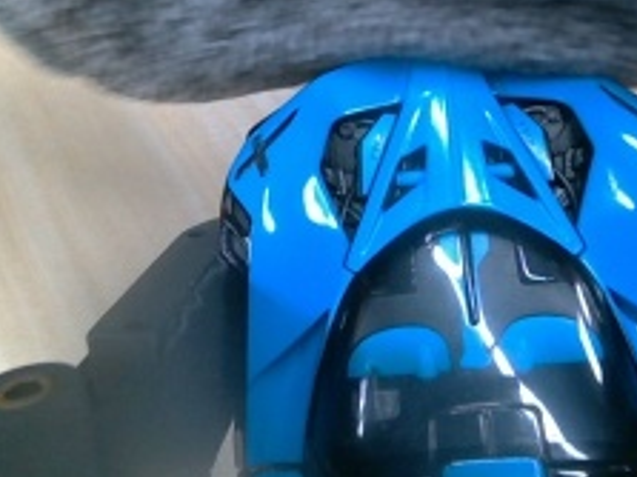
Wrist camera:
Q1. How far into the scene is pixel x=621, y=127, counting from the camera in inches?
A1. 2.8 inches

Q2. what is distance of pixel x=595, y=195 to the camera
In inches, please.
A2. 2.7 inches

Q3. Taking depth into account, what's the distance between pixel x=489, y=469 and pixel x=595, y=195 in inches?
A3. 1.3 inches

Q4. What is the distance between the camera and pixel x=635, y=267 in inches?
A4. 2.6 inches

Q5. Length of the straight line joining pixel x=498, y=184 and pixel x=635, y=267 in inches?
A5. 0.7 inches

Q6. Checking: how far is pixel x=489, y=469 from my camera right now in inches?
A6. 2.4 inches

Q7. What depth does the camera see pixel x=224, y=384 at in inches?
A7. 3.1 inches

